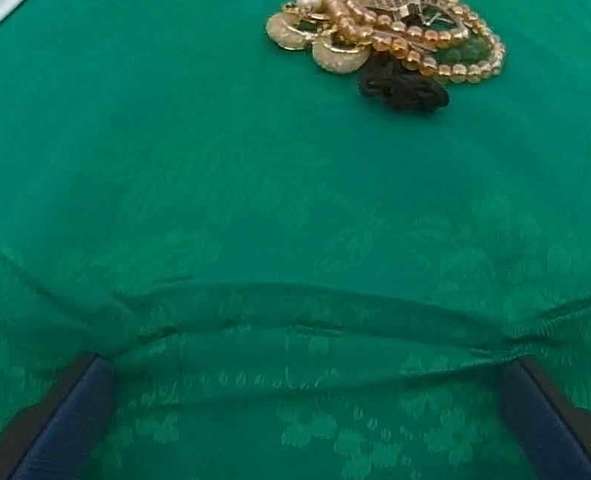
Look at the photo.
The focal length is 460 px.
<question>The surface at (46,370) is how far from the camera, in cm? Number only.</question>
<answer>10.6</answer>
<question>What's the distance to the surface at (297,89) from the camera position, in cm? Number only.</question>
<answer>16.6</answer>
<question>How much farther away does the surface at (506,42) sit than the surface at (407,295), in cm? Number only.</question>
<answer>7.0</answer>
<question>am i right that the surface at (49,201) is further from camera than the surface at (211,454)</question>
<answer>Yes.</answer>
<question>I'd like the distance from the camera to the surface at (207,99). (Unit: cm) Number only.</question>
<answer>16.4</answer>
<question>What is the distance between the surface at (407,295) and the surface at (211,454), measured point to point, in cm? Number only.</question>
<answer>6.4</answer>
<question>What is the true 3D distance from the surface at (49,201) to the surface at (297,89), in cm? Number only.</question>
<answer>9.8</answer>
